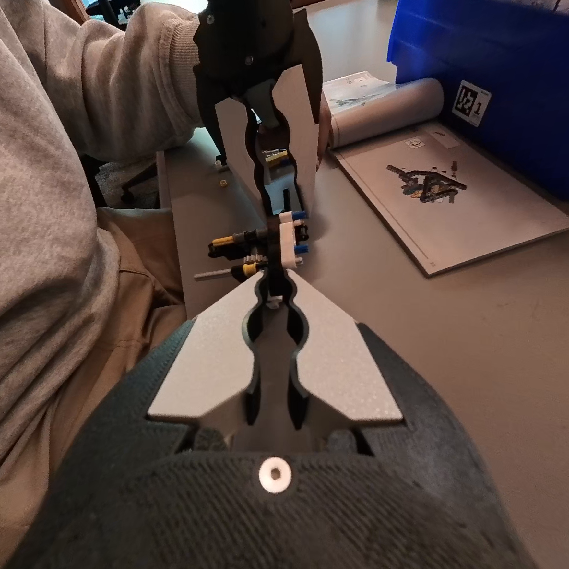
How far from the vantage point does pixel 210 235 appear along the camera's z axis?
0.26 m

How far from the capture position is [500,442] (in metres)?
0.14

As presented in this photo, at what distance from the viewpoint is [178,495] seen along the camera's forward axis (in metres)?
0.04

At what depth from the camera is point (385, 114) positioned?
293mm

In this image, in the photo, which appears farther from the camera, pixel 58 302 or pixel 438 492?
pixel 58 302

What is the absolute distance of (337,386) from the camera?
0.232 ft

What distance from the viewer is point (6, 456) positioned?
17.8cm

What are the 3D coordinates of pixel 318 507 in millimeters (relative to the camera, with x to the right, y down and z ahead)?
(6, 39, 44)

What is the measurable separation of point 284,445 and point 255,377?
0.350 feet

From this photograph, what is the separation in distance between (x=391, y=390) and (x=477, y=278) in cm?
17.7

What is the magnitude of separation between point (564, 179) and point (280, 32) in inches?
9.85

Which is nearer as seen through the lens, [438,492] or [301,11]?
[438,492]

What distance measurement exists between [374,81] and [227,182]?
272mm

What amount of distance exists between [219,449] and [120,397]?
1.23 inches

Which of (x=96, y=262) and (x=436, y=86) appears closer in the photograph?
(x=96, y=262)

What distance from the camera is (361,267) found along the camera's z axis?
0.22 meters

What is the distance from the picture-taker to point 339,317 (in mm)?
97

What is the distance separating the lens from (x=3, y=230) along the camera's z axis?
172mm

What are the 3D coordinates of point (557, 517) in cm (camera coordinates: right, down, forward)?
(13.0, 11.2, 12.4)

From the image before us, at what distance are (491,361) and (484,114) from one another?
247mm

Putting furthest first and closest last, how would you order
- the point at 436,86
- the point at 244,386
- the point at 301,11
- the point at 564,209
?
the point at 436,86 > the point at 564,209 > the point at 301,11 > the point at 244,386

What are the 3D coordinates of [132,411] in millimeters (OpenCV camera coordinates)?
(-38, 32, 63)

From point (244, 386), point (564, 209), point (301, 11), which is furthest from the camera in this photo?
point (564, 209)
